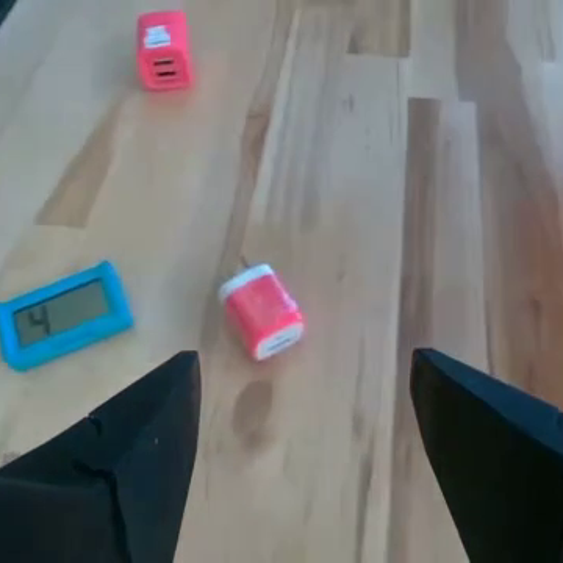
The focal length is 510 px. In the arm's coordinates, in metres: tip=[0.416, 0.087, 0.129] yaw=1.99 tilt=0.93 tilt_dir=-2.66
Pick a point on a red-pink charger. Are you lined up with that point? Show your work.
Red-pink charger: pixel (163, 50)
Where the gripper would land if lowered vertically: (315, 486)
Offset right in the picture ≈ -0.085 m
Offset up in the picture ≈ 0.256 m
Picture right, in the arm's axes = (cos(yaw), sin(yaw)) = (cos(1.99), sin(1.99)) = (-0.407, 0.913)
Picture up, in the arm's axes = (-sin(yaw), cos(yaw)) = (-0.913, -0.407)
Move = offset right * picture right + offset up * picture up = -0.085 * (-0.407, 0.913) + 0.256 * (-0.913, -0.407) = (-0.199, -0.182) m
Target = tip + move = (0.416, 0.087) + (-0.199, -0.182) = (0.217, -0.095) m
Distance to move = sqrt((-0.199)^2 + (-0.182)^2) = 0.270 m
Lined up (within 0.02 m)? 0.270 >= 0.02, so no
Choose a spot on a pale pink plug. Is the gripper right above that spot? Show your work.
Pale pink plug: pixel (261, 313)
Where the gripper would land if lowered vertically: (315, 486)
Offset right in the picture ≈ -0.022 m
Offset up in the picture ≈ 0.069 m
Picture right, in the arm's axes = (cos(yaw), sin(yaw)) = (cos(1.99), sin(1.99)) = (-0.407, 0.913)
Picture up, in the arm's axes = (-sin(yaw), cos(yaw)) = (-0.913, -0.407)
Move = offset right * picture right + offset up * picture up = -0.022 * (-0.407, 0.913) + 0.069 * (-0.913, -0.407) = (-0.054, -0.048) m
Target = tip + move = (0.416, 0.087) + (-0.054, -0.048) = (0.362, 0.039) m
Distance to move = sqrt((-0.054)^2 + (-0.048)^2) = 0.072 m
Lined up (within 0.02 m)? 0.072 >= 0.02, so no
